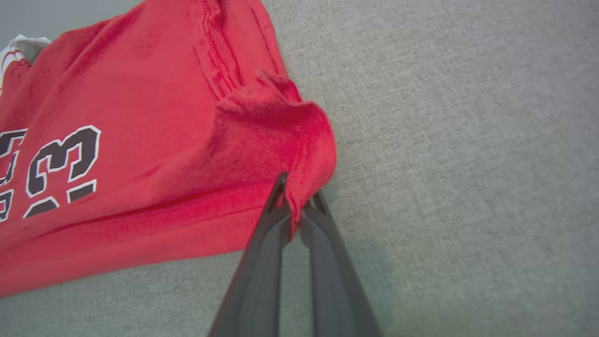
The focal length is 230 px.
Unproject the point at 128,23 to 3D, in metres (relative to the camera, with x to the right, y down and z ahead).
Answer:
(-0.141, -0.118, 0.184)

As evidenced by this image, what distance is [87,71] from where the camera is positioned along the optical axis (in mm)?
181

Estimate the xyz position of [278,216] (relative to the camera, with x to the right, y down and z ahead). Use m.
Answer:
(-0.007, 0.018, 0.079)

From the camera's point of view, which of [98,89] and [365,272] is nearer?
[365,272]

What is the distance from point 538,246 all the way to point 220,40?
0.682 feet

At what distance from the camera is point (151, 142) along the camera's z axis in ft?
0.493

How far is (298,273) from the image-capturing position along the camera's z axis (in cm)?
11.2

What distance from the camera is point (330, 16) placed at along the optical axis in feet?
0.489

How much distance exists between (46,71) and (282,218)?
0.263 meters

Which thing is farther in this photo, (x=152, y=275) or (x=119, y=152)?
(x=119, y=152)

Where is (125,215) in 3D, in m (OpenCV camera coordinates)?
(-0.104, 0.030, 0.135)

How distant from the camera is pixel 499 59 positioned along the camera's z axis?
0.116 meters

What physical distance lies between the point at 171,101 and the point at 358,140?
12.8 cm

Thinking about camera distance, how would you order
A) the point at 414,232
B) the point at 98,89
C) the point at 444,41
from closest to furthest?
the point at 414,232 < the point at 444,41 < the point at 98,89

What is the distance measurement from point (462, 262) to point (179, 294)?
5.60 inches

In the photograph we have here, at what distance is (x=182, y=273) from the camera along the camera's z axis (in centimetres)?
12.5

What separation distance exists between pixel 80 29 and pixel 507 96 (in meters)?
0.321

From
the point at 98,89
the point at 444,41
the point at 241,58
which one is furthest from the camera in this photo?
the point at 98,89

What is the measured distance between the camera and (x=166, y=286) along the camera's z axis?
0.126m

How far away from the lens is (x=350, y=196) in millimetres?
114

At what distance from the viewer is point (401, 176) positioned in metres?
0.111

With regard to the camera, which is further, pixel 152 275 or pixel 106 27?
pixel 106 27

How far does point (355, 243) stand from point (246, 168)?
0.066 meters
